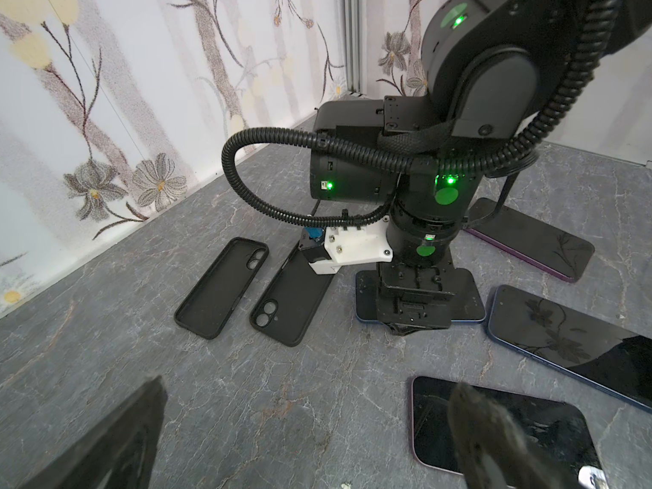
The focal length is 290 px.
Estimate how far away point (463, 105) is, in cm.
15.2
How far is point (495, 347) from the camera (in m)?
0.309
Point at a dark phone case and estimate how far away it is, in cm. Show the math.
Position in the image: (209, 303)
Edge pixels: (192, 331), (249, 239)
Size in pixels = √((249 − 192)² + (331 − 239)²) = 108 px
Actual size ≈ 15.2 cm
Depth = focal length × actual size / size in pixels = 290 × 15.2 / 108 = 40.8 cm
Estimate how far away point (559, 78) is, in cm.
14.0
